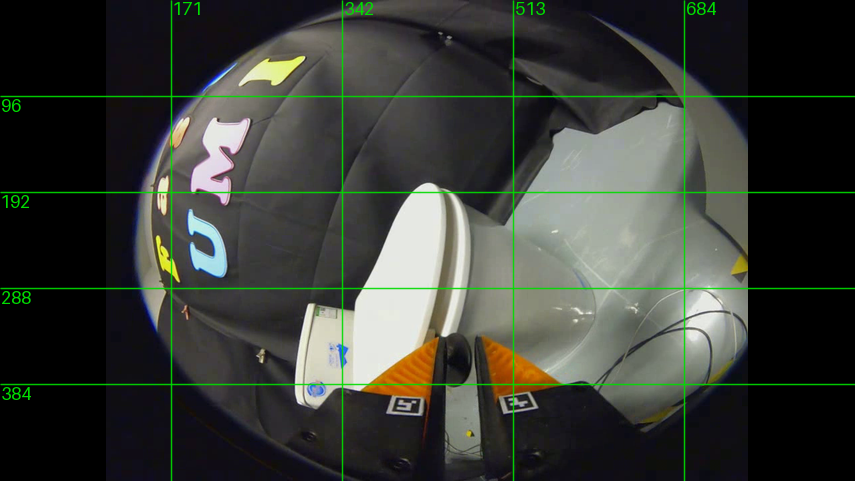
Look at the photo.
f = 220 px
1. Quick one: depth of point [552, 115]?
The camera is 68.8 centimeters from point [552, 115].
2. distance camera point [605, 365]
24.6 centimeters.
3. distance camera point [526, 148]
About 82.5 centimeters.
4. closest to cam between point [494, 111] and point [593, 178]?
Point [593, 178], by the look of it.
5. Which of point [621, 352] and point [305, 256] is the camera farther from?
The more distant is point [305, 256].
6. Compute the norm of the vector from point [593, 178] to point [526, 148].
I'd say 42.0 centimeters.
